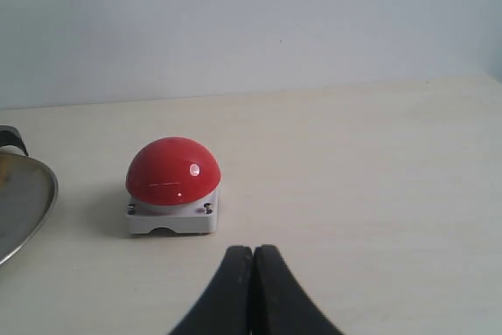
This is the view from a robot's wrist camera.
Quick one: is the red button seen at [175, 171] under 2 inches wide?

Nope.

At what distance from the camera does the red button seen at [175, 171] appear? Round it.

Estimated at 38 centimeters.

